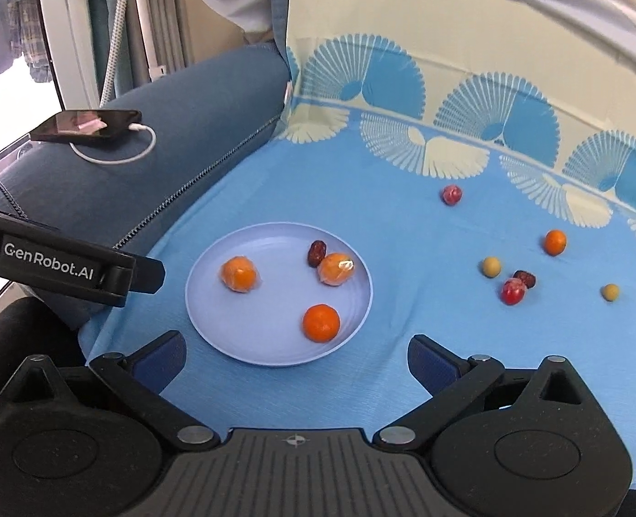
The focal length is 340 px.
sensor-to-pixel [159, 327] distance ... 0.329 m
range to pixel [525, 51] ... 0.474 m
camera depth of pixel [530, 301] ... 0.366 m
